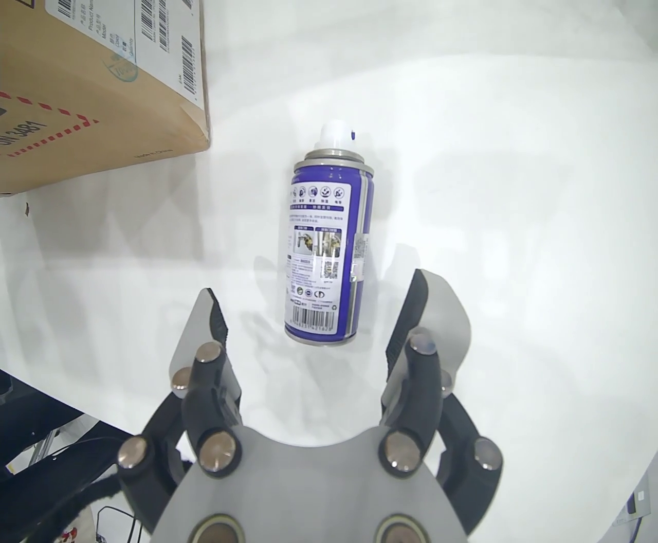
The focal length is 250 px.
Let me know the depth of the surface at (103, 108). The depth is 11.2 centimetres.
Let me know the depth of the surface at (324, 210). The depth is 11.9 centimetres.
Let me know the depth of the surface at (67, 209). The depth is 22.4 centimetres.
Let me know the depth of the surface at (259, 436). The depth is 6.1 centimetres.
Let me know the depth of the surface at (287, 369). The depth is 19.4 centimetres.
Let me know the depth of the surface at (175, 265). The depth is 20.3 centimetres.
